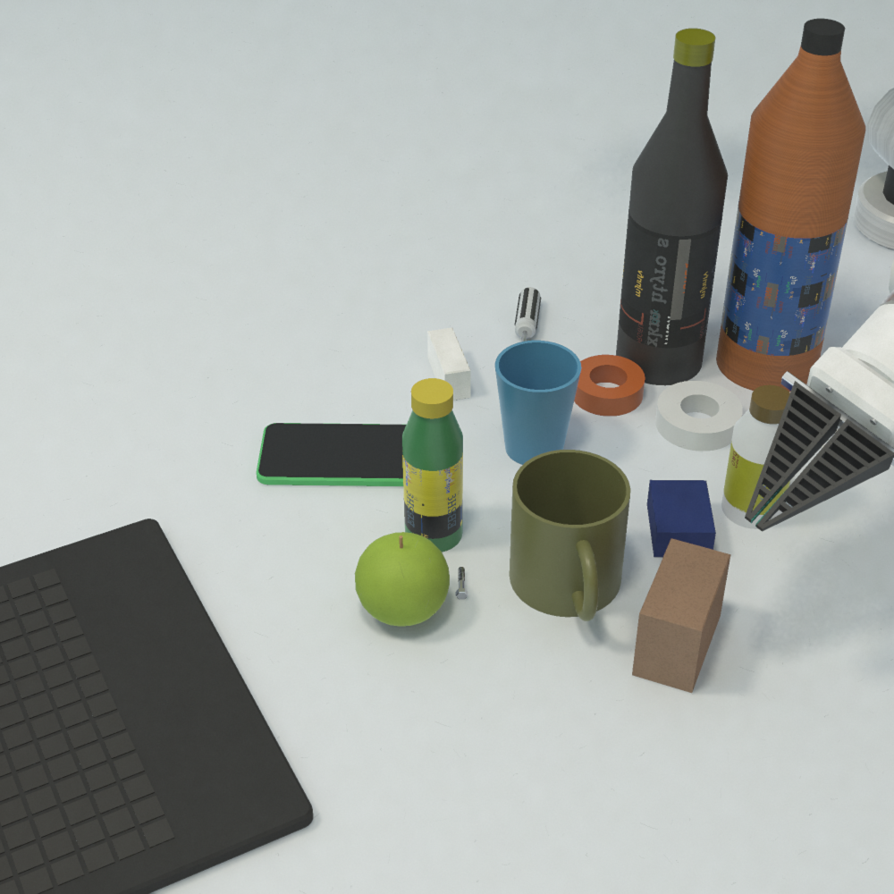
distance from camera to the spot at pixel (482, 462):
46.9 inches.
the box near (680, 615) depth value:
38.4 inches.
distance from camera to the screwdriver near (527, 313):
51.9 inches.
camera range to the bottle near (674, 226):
45.9 inches.
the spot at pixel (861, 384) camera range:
36.2 inches.
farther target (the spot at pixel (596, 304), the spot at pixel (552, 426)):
The spot at pixel (596, 304).
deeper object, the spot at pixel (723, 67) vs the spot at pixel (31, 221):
The spot at pixel (723, 67).
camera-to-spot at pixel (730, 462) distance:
43.8 inches.
